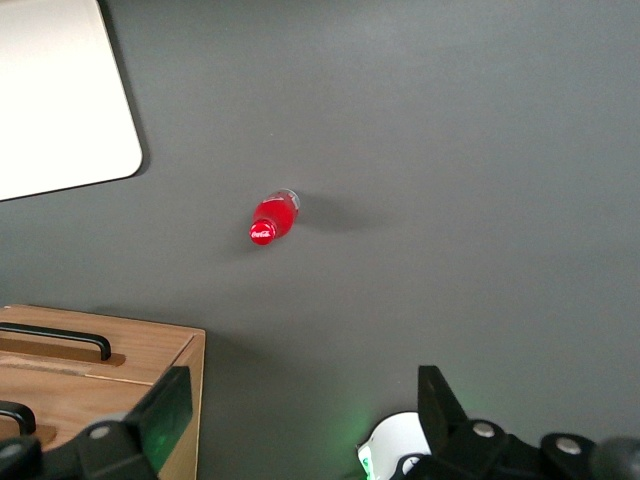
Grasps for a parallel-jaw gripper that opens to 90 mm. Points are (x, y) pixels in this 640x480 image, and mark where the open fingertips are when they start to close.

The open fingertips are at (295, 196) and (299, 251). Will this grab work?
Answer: No

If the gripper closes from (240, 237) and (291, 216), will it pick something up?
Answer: Yes

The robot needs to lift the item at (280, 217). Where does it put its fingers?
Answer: [[242, 210], [293, 240]]

